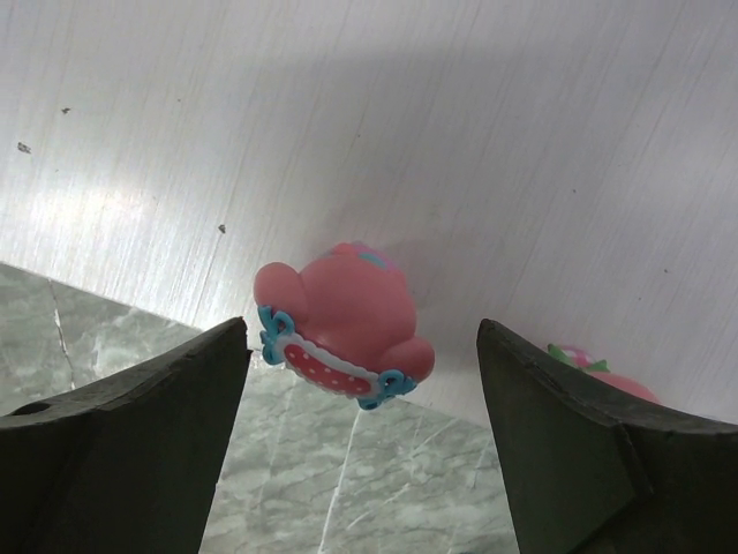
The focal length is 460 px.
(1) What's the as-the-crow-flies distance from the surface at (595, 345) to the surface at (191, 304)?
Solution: 159 millimeters.
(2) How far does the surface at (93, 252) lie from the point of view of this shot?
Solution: 167 millimeters.
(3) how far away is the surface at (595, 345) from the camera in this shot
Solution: 180 millimeters.
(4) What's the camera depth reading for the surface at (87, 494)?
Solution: 69 millimeters.
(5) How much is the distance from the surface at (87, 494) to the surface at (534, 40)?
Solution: 178 millimeters.
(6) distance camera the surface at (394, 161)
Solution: 165 millimeters.
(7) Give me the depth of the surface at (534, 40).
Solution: 159 millimeters.
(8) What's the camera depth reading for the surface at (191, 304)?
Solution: 172 millimeters.
